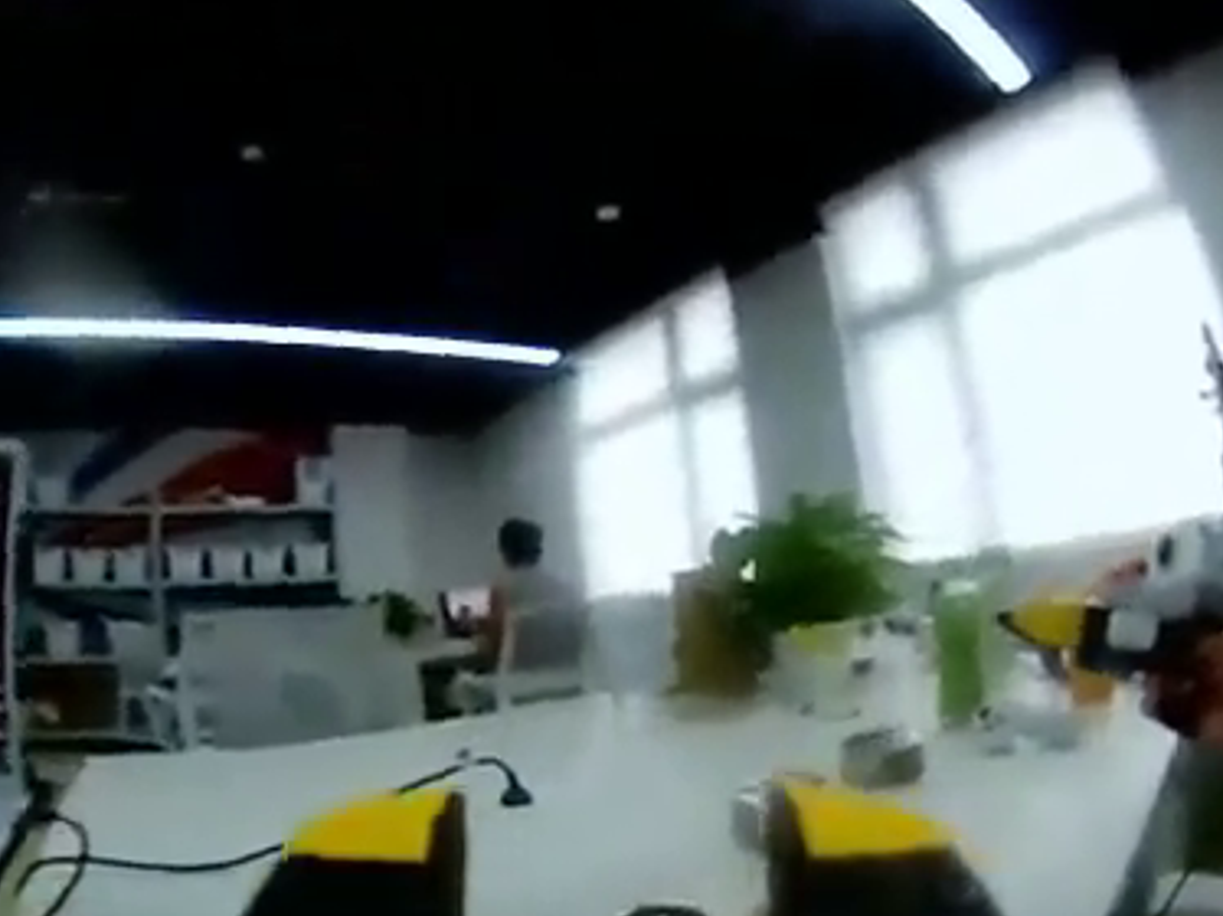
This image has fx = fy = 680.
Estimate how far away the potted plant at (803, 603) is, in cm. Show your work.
Real size ≈ 28.7 cm
Edge pixels: (755, 633), (892, 549)
Size in pixels = √((892 − 755)² + (633 − 549)²) = 161 px
Distance from the camera = focal length × real size ÷ size in pixels = 680 × 28.7 ÷ 161 = 121.2 cm
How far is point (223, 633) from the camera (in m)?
1.442
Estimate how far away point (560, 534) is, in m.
5.164
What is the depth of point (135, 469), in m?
4.405
